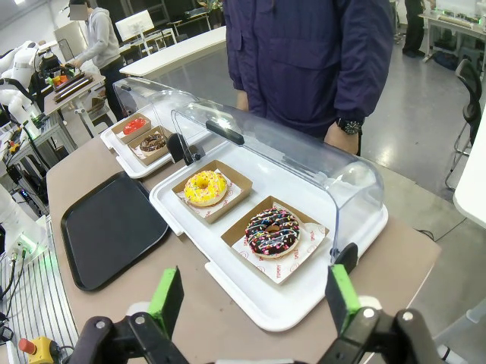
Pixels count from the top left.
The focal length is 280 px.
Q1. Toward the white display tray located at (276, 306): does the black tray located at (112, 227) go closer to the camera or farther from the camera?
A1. Closer

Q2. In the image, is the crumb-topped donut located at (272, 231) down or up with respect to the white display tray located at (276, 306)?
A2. Up

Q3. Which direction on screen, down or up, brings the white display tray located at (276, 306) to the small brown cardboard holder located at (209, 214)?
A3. Up

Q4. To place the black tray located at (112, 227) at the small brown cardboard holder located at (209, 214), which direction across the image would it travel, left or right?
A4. Right

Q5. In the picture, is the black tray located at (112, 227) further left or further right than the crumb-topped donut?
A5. Left

